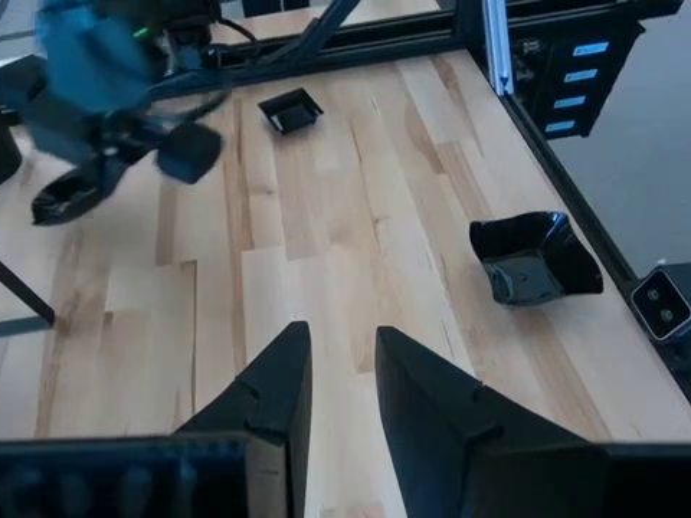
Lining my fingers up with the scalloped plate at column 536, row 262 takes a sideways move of seven inches to the right.
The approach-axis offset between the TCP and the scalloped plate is eleven inches.
